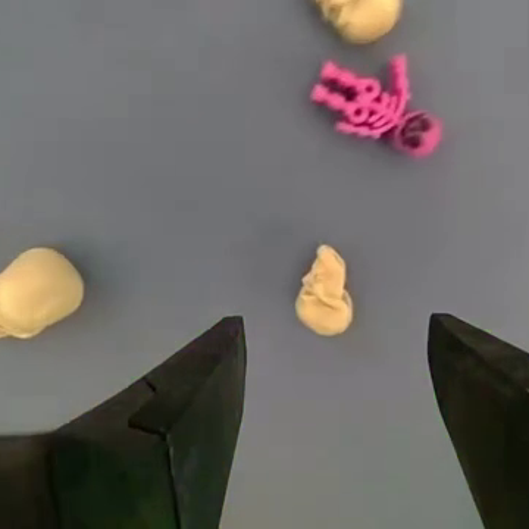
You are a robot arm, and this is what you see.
Fingers up or down in cam image for the pink skeleton located at x=375, y=116 - Up
fingertip distance (the cream skull located at x=33, y=294) - 7.7 centimeters
the pink skeleton located at x=375, y=116 horizontal side vs hand - Right
fingertips to the pink skeleton located at x=375, y=116 along approach axis - 2.9 centimeters
